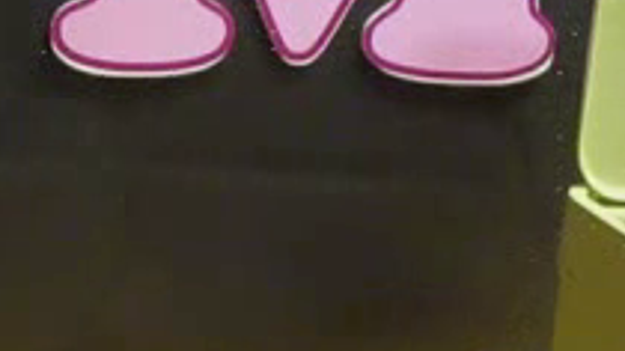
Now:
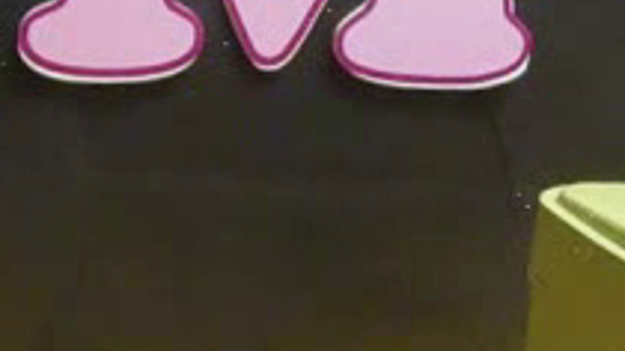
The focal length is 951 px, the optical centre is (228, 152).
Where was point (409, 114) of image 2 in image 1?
[435, 110]
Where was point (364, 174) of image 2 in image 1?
[391, 169]
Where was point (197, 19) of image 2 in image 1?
[228, 14]
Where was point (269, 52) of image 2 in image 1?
[298, 47]
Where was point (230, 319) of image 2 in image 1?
[257, 314]
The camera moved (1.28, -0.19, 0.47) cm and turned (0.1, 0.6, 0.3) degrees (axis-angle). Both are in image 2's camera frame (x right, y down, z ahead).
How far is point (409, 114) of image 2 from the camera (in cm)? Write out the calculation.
In image 1: (435, 110)
Lens distortion: too large to triangulate
Depth by eye ~ 63.2 cm
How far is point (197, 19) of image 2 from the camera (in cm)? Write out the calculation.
In image 1: (228, 14)
Lens distortion: too large to triangulate
Depth by eye ~ 58.5 cm
